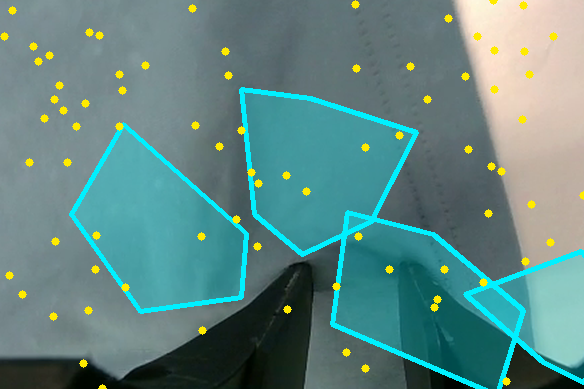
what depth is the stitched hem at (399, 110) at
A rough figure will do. 14 centimeters
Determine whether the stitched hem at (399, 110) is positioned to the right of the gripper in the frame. yes
